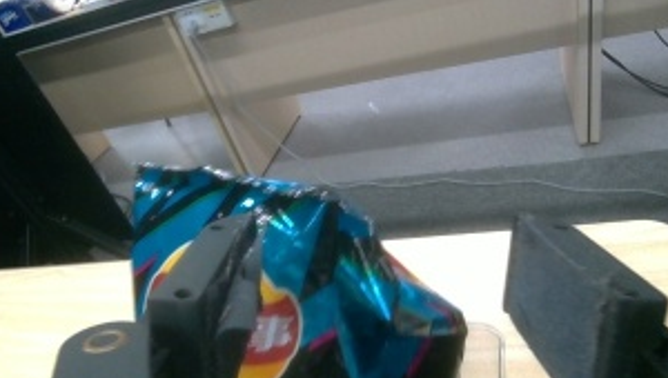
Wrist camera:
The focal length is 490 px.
what is distance of point (620, 125) to the camera
(in m) A rough figure will do. Tell me briefly. The distance from the camera to point (620, 125) is 1.5 meters.
what is distance of point (435, 123) to the camera
(in m) A rough figure will do. Tell me briefly. The distance from the camera to point (435, 123) is 1.9 meters.
what is distance of point (657, 110) to the camera
(in m) A rough figure will do. Tell me briefly. The distance from the camera to point (657, 110) is 1.5 meters.
what is distance of point (59, 67) to the camera
(in m) A rough figure will do. Tell me briefly. The distance from the camera to point (59, 67) is 1.7 meters.
what is distance of point (70, 23) to the camera
(in m) A rough figure will do. Tell me briefly. The distance from the camera to point (70, 23) is 1.1 meters.
what is distance of point (81, 54) to the camera
(in m) A rough figure will do. Tell me briefly. The distance from the camera to point (81, 54) is 1.7 meters.
